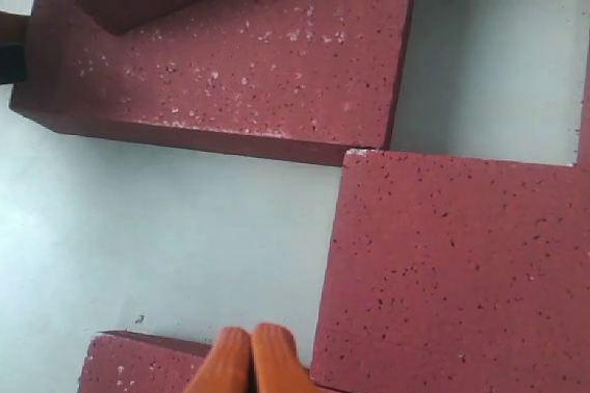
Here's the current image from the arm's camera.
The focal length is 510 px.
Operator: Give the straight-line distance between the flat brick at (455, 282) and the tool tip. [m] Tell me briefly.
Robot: Distance is 0.150 meters.
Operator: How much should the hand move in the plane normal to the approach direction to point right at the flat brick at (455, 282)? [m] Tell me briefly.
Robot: Move 0.094 meters right and 0.035 meters down.
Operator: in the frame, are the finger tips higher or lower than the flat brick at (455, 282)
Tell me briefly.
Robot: The finger tips are lower in the frame.
